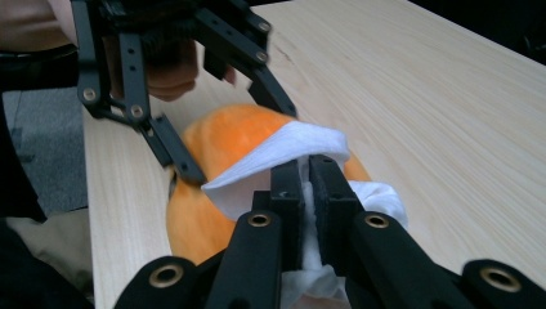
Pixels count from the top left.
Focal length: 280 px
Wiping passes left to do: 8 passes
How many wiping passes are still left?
There are 8 wiping passes left.

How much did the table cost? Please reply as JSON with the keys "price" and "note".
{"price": null, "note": "The photo can't show what the table cost."}

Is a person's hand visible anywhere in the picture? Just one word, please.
Yes

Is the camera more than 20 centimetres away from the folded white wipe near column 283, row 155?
no

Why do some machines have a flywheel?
A flywheel stores rotational energy and helps keep the machine's speed steady.

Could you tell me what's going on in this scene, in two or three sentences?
A black gripper at the bottom of the view is pinching a piece of white cloth against a rounded orange object on a pale wood-grain table. A second black gripper reaches in from the upper left and touches the orange object, with part of a person's hand visible behind it.

